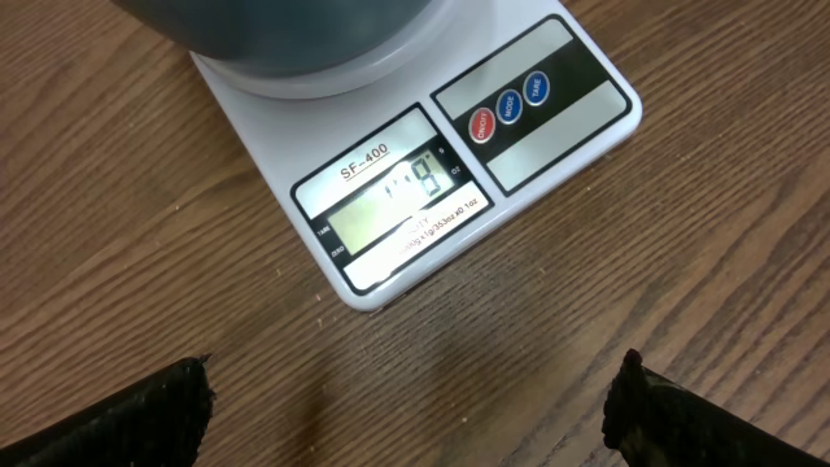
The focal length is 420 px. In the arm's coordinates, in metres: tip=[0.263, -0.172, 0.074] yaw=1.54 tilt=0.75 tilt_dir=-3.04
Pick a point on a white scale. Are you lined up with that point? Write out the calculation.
White scale: pixel (407, 161)
Spot straight below the gripper: (439, 371)
Offset right in the image ≈ -0.011 m
Offset up in the image ≈ 0.085 m
Image right, in the arm's axes = (cos(yaw), sin(yaw)) = (cos(1.54), sin(1.54)) = (0.031, 1.000)
Image up, in the arm's axes = (-sin(yaw), cos(yaw)) = (-1.000, 0.031)
Move = offset right · image right + offset up · image up = -0.011 · (0.031, 1.000) + 0.085 · (-1.000, 0.031) = (-0.085, -0.008) m
Goal = tip + move = (0.263, -0.172) + (-0.085, -0.008) = (0.178, -0.180) m
Distance to move = √((-0.085)² + (-0.008)²) = 0.085 m
Lined up (within 0.02 m)? 0.085 ≥ 0.02, so no
